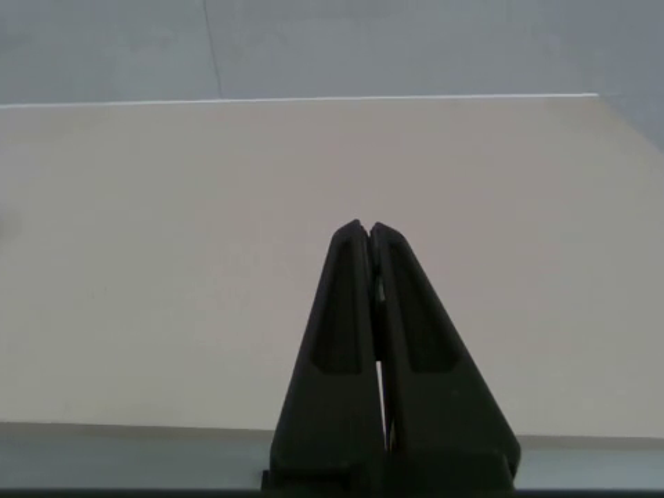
Is the spot at pixel 411,127 more remote from the camera than the table located at 173,208? Answer yes or no.
Answer:
Yes
Quick one: depth of the spot at pixel 151,367? Tell me briefly.
Answer:
Maybe 328 millimeters.
Of the two, the spot at pixel 429,86 and the spot at pixel 595,310, which one is farther back? Tell me briefly.
Answer:
The spot at pixel 429,86 is farther.
camera distance: the spot at pixel 224,169 less than the spot at pixel 109,36? Answer yes or no.
Answer:
Yes
